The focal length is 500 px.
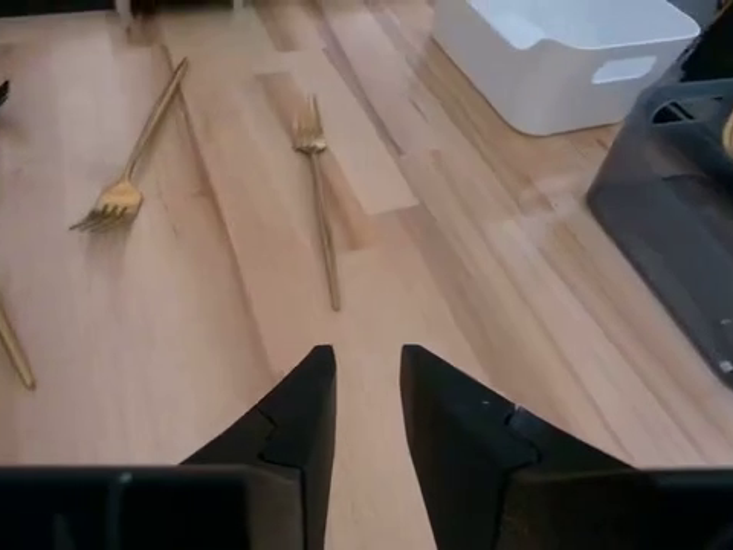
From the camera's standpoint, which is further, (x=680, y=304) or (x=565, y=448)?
(x=680, y=304)

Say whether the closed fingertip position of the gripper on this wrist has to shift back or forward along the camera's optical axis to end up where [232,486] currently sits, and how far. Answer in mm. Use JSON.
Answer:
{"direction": "back", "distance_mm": 75}

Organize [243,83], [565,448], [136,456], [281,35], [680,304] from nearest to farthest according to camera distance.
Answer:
[565,448] < [136,456] < [680,304] < [243,83] < [281,35]

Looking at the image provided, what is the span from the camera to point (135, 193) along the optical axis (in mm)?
313

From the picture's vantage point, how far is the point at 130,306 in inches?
10.61

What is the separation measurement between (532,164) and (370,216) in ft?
0.490

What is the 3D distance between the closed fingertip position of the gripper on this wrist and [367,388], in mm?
161

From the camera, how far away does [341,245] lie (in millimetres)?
321

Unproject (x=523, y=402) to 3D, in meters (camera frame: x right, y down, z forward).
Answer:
(0.084, 0.069, 0.276)

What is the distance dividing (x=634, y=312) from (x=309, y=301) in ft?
0.678

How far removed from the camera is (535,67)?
1.240 ft

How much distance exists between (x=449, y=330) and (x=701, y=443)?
0.475 feet

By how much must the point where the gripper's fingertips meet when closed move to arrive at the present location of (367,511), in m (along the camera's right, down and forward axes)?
(-0.002, 0.089, 0.119)

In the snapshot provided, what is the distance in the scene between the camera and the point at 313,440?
6.9cm

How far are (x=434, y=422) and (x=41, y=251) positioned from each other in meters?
0.284

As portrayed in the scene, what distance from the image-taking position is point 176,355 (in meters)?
0.257

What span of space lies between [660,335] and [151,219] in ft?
1.071

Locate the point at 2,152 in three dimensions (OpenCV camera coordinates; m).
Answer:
(-0.251, -0.085, 0.322)

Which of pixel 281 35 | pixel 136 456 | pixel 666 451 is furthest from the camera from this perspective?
pixel 281 35

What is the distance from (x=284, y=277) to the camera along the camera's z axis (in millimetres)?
299

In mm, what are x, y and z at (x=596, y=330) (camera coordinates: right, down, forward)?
(139, 34, 313)

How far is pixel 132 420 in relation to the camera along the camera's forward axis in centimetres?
23.3

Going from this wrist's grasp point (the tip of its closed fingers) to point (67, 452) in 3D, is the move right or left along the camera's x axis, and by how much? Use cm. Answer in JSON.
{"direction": "left", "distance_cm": 14.1}

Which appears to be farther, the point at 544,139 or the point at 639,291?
the point at 544,139

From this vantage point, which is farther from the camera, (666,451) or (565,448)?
(666,451)

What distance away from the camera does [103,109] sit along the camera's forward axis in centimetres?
36.4

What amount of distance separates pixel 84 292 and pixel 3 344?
47mm
